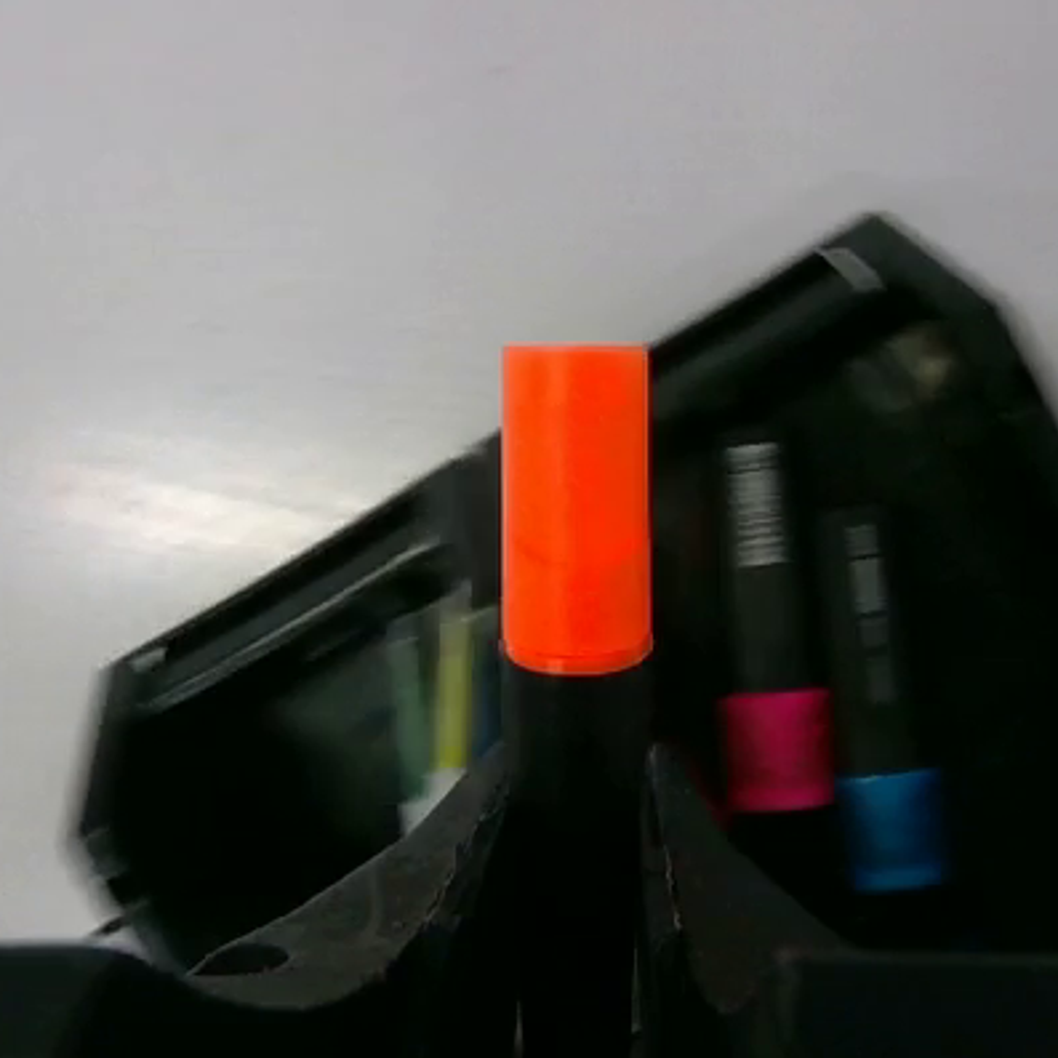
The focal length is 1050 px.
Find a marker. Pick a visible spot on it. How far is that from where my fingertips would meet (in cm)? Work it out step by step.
Where the fingertips would meet: at (581, 766), depth: about 14.9 cm
Marker: at (579, 544), depth: about 10.9 cm
Ahead = object depth - fingertip depth = 10.9 - 14.9 = -4.0 cm
Right of the fingertips: about 0.1 cm
Down from the fingertips: about -2.8 cm
Distance = sqrt(ahead^2 + right^2 + down^2) = sqrt((-4.0)^2 + 0.1^2 + (-2.8)^2) = 4.9 cm
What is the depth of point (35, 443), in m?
0.312
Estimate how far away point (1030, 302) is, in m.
0.282
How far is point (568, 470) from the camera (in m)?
0.107
